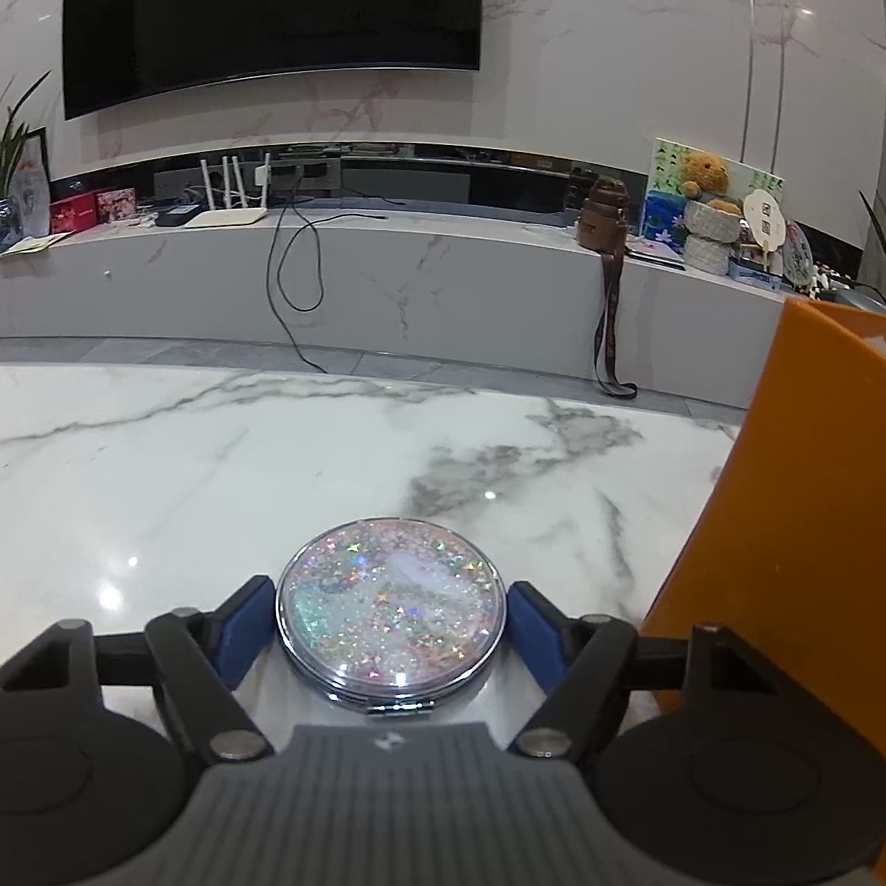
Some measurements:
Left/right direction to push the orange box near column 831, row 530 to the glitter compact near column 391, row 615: left.
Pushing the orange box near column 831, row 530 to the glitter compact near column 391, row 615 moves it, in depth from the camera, farther
